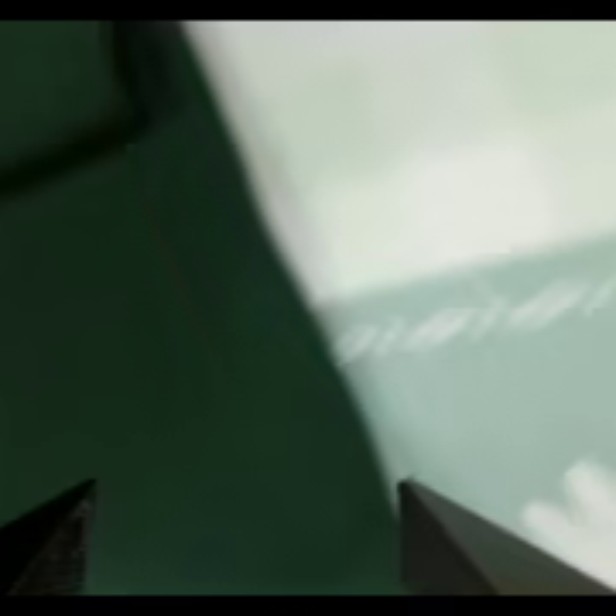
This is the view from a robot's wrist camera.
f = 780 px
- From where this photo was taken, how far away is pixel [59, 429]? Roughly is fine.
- about 35 cm
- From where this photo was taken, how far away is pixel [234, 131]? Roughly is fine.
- about 30 cm
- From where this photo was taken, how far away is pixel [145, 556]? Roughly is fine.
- about 35 cm
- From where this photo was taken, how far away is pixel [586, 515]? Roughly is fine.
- about 28 cm
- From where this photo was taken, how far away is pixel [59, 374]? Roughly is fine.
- about 35 cm
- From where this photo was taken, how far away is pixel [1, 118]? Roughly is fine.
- about 33 cm
